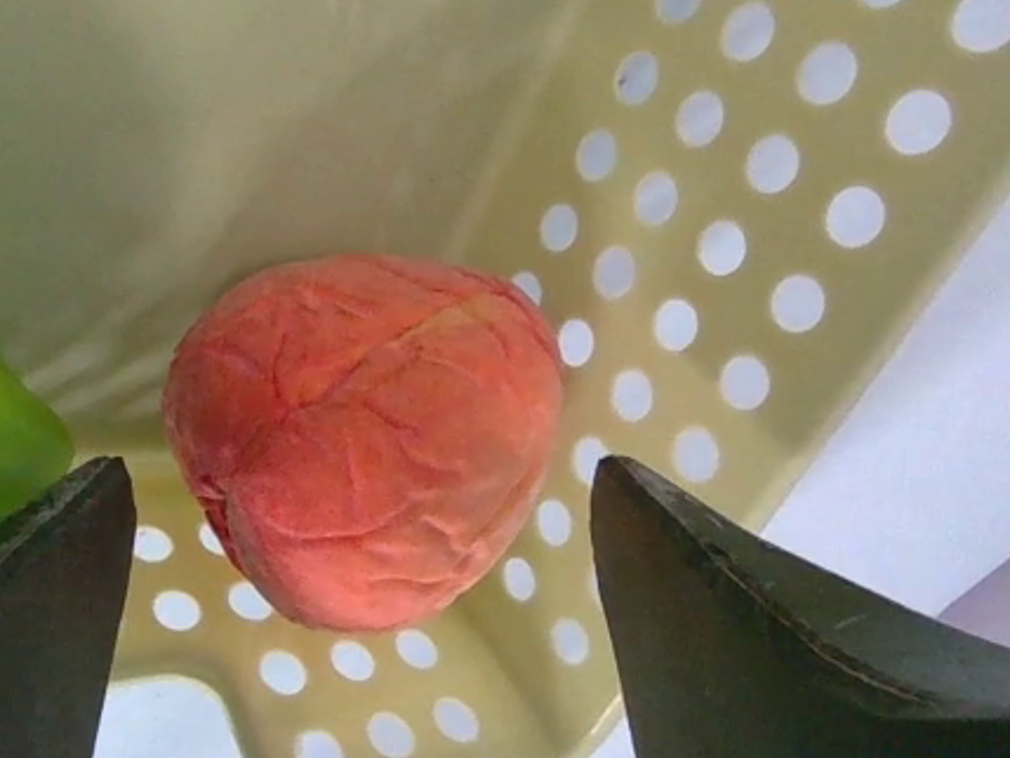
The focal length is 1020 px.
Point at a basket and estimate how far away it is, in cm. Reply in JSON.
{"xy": [643, 43], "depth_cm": 17.4}
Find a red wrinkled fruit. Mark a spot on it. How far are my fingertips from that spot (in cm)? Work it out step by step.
Where the fingertips would meet: pixel (360, 464), depth ≈ 14.9 cm
Red wrinkled fruit: pixel (366, 377), depth ≈ 15.2 cm
Forward = object depth - fingertip depth = 15.2 - 14.9 = 0.3 cm
Right of the fingertips ≈ 0.1 cm
Down from the fingertips ≈ -1.3 cm
Straight-line distance = √(forward² + right² + down²) = √(0.3² + 0.1² + (-1.3)²) = 1.3 cm
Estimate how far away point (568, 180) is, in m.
0.187
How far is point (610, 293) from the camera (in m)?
0.178
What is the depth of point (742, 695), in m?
0.087
